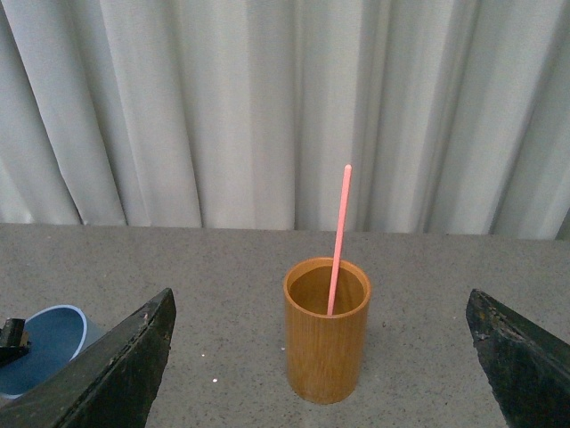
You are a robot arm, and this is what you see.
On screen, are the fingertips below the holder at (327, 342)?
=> no
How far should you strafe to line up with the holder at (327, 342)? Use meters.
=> 0.03 metres to the right
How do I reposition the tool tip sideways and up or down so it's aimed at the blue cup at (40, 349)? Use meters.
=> 0.24 metres to the left; 0.20 metres down
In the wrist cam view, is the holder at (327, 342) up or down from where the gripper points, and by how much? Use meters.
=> 0.18 metres down
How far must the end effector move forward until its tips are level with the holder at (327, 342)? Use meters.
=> 0.14 metres
